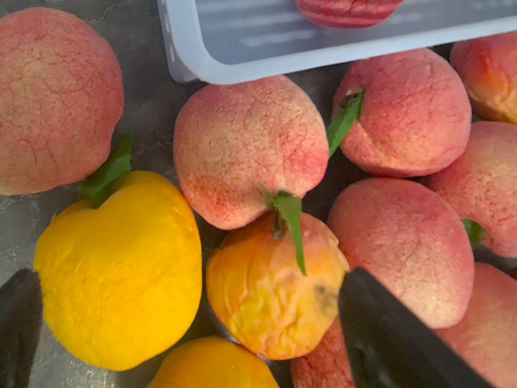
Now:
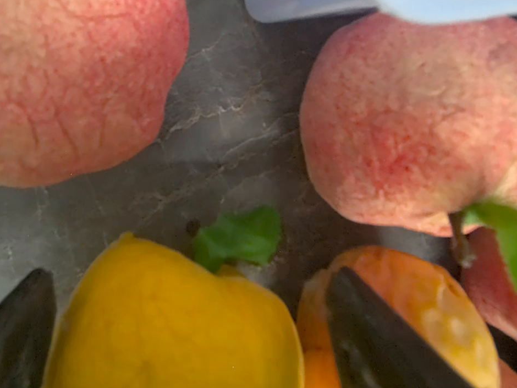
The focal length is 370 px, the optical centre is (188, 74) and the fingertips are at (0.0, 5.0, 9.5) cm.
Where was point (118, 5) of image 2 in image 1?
[78, 85]
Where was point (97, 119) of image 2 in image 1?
[68, 146]
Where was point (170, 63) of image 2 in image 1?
[111, 113]
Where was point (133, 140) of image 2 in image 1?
[91, 160]
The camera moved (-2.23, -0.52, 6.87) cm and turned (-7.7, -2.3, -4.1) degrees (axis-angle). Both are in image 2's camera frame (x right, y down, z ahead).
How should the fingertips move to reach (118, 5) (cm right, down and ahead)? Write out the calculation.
Match in image 1: (78, 85)
Lens distortion: small
Without the rotation = (78, 85) rotated by (7.7, 2.3, 4.1) degrees = (95, 28)
Parallax in x = 95 - 118 = -23 px
Pixels from centre = 95 - 188 = -93 px
Depth = (focal length * move right - pixels from centre * move ahead) / parallax = (370 * (-2.23) - (-93) * 6.87) / (-23) = (-825.1 - (-638.91)) / (-23) = -186.19 / (-23) = 8.1 cm
Right of the camera = (x - centre x) * depth / focal length = (118 - 188) * 8.1 / 370 = -1.5 cm
Down from the camera = (y - centre y) * depth / focal length = (5 - 74) * 8.1 / 370 = -1.5 cm
From the fingertips = (right, down, depth) - fingertips = (-1.5, -1.5, 8.1) - (0.0, 5.0, 9.5) = (-1.5, -6.5, -1.4) cm
Would closing now pinch that exact spot? no
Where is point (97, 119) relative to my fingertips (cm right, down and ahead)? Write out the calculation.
Match in image 1: (68, 146)
Lens distortion: small, but non-square pixels can throw off triangulation
Estimated depth: about 7.8 cm
Right of the camera = (x - centre x) * depth / focal length = (97 - 188) * 7.8 / 370 = -1.9 cm
Down from the camera = (y - centre y) * depth / focal length = (119 - 74) * 7.8 / 370 = 0.9 cm
From the fingertips = (right, down, depth) - fingertips = (-1.9, 0.9, 7.8) - (0.0, 5.0, 9.5) = (-1.9, -4.1, -1.7) cm
Would closing now pinch that exact spot? no
